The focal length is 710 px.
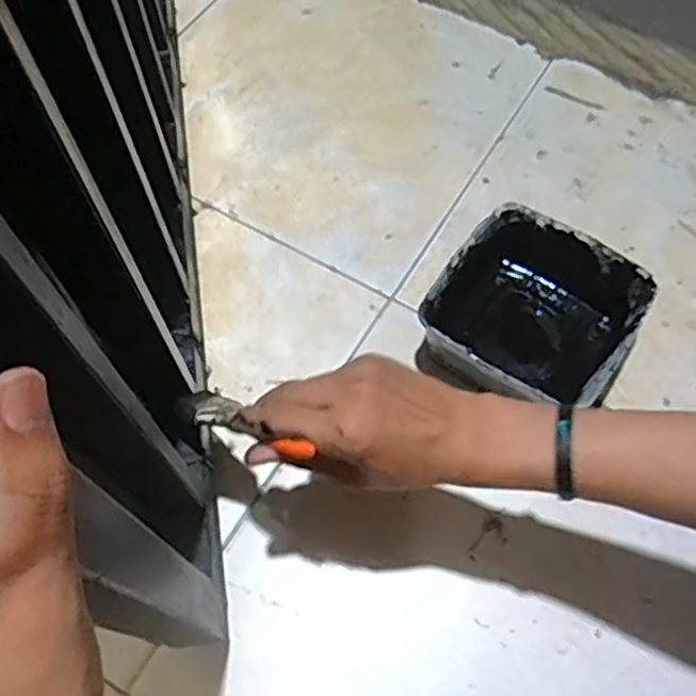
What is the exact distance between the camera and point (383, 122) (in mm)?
790

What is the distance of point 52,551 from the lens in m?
0.185

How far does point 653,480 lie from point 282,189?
0.493 m

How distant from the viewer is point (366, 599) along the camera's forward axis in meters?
0.556

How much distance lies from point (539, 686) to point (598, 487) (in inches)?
8.68

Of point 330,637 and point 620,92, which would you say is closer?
point 330,637

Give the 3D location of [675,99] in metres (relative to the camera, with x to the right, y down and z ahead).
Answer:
(0.375, -0.285, 0.812)

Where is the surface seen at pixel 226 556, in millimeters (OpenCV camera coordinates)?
(-98, 169, 571)

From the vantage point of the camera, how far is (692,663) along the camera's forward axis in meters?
0.535

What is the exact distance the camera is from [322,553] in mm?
572

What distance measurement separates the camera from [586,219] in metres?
0.723

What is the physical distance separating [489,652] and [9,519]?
0.455m

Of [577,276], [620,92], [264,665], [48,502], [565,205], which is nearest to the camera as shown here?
[48,502]

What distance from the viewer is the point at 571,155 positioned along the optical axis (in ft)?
2.535

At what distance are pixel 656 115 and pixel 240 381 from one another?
1.831 feet

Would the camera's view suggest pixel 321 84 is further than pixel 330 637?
Yes

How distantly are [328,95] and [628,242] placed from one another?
1.205 ft

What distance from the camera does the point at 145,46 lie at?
94.4 centimetres

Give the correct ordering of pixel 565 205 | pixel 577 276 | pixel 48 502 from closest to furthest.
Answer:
pixel 48 502, pixel 577 276, pixel 565 205

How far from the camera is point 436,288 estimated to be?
607 mm

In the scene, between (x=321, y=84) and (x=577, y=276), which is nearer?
(x=577, y=276)

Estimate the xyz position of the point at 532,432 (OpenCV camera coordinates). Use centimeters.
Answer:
(10.9, 5.0, 41.8)

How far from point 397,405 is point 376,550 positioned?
0.201 metres
